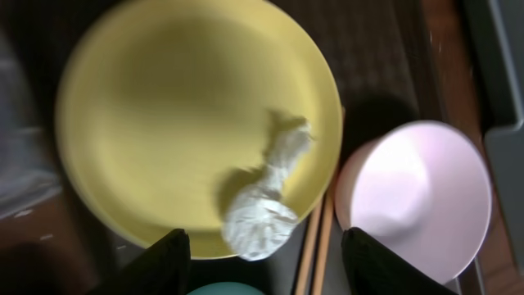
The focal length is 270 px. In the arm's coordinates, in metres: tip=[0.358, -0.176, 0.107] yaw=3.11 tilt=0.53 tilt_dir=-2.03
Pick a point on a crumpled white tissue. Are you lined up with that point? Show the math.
Crumpled white tissue: at (262, 208)
Where the gripper would land: (230, 198)
Error right in the image ≈ 0.019 m
Error up in the image ≈ -0.005 m
Image right, in the arm's axes = (cos(yaw), sin(yaw)) = (cos(3.11), sin(3.11)) = (-1.000, 0.032)
Image up, in the arm's axes = (-sin(yaw), cos(yaw)) = (-0.032, -1.000)
Move = error right × image right + error up × image up = 0.019 × (-1.000, 0.032) + (-0.005) × (-0.032, -1.000) = (-0.019, 0.006) m
Target = tip + move = (0.358, -0.176) + (-0.019, 0.006) = (0.339, -0.170) m
Length of the move = √((-0.019)² + 0.006²) = 0.01992 m
Lined up (within 0.02 m)? 0.01992 < 0.02, so yes
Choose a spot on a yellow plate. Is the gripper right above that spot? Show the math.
Yellow plate: at (164, 106)
Where the gripper would land: (230, 198)
Error right in the image ≈ -0.047 m
Error up in the image ≈ 0.065 m
Image right, in the arm's axes = (cos(yaw), sin(yaw)) = (cos(3.11), sin(3.11)) = (-1.000, 0.032)
Image up, in the arm's axes = (-sin(yaw), cos(yaw)) = (-0.032, -1.000)
Move = error right × image right + error up × image up = -0.047 × (-1.000, 0.032) + 0.065 × (-0.032, -1.000) = (0.045, -0.067) m
Target = tip + move = (0.358, -0.176) + (0.045, -0.067) = (0.403, -0.243) m
Length of the move = √(0.045² + (-0.067)²) = 0.081 m
Lined up (within 0.02 m)? 0.081 ≥ 0.02, so no
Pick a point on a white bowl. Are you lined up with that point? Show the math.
White bowl: at (417, 197)
Where the gripper would land: (230, 198)
Error right in the image ≈ 0.169 m
Error up in the image ≈ -0.006 m
Image right, in the arm's axes = (cos(yaw), sin(yaw)) = (cos(3.11), sin(3.11)) = (-1.000, 0.032)
Image up, in the arm's axes = (-sin(yaw), cos(yaw)) = (-0.032, -1.000)
Move = error right × image right + error up × image up = 0.169 × (-1.000, 0.032) + (-0.006) × (-0.032, -1.000) = (-0.169, 0.011) m
Target = tip + move = (0.358, -0.176) + (-0.169, 0.011) = (0.189, -0.165) m
Length of the move = √((-0.169)² + 0.011²) = 0.169 m
Lined up (within 0.02 m)? 0.169 ≥ 0.02, so no
